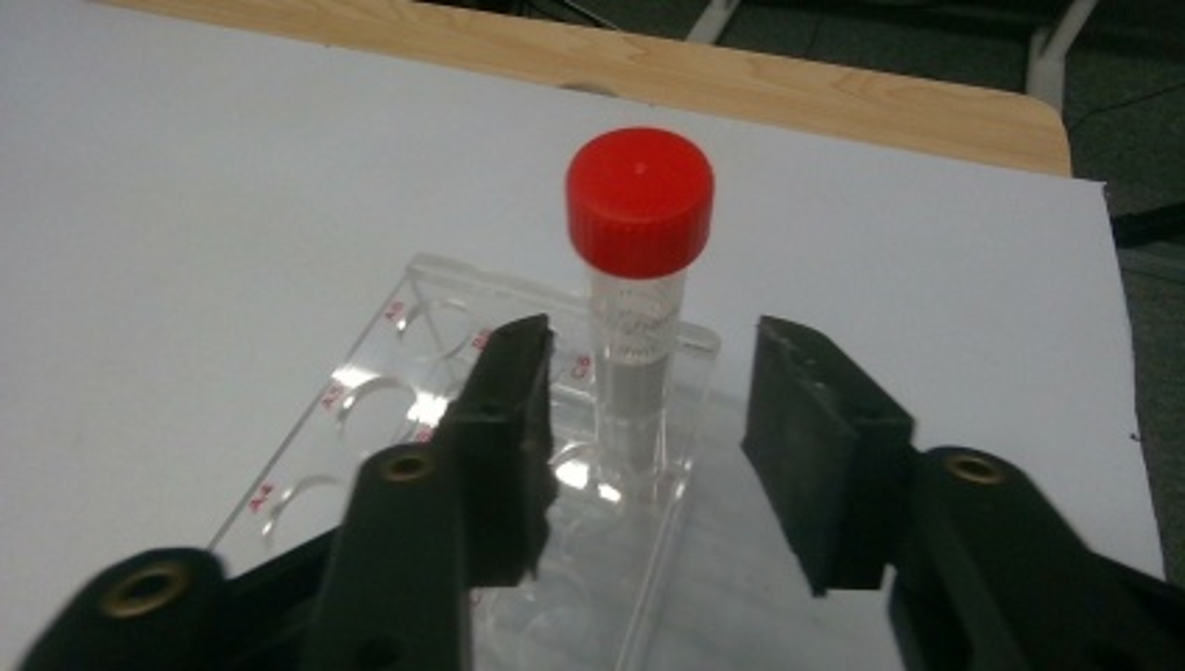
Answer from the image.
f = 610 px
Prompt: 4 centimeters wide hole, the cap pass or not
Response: yes

